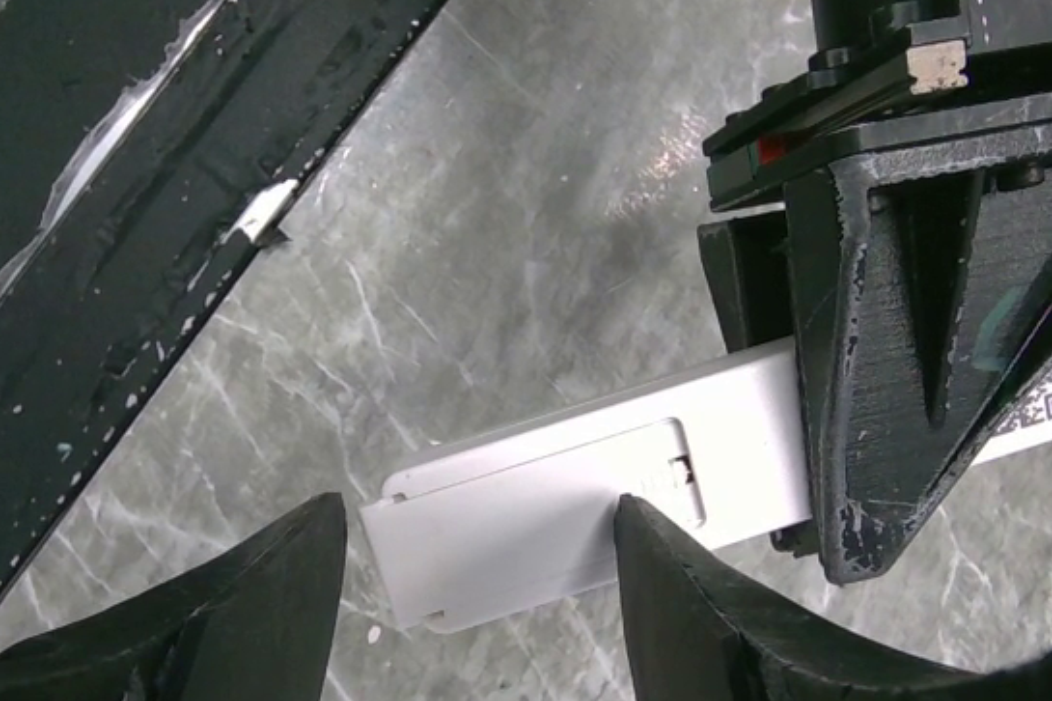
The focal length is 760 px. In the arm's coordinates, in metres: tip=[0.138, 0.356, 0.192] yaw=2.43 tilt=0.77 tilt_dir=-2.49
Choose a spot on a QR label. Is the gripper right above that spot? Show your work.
QR label: at (1049, 402)
Spot straight below the gripper: (475, 516)
Offset right in the image ≈ 0.118 m
Offset up in the image ≈ 0.021 m
Image right, in the arm's axes = (cos(yaw), sin(yaw)) = (cos(2.43), sin(2.43)) = (-0.757, 0.653)
Image up, in the arm's axes = (-sin(yaw), cos(yaw)) = (-0.653, -0.757)
Move = offset right × image right + offset up × image up = 0.118 × (-0.757, 0.653) + 0.021 × (-0.653, -0.757) = (-0.103, 0.061) m
Goal = tip + move = (0.138, 0.356) + (-0.103, 0.061) = (0.035, 0.417) m
Distance to move = √((-0.103)² + 0.061²) = 0.120 m
Lined up (within 0.02 m)? 0.120 ≥ 0.02, so no
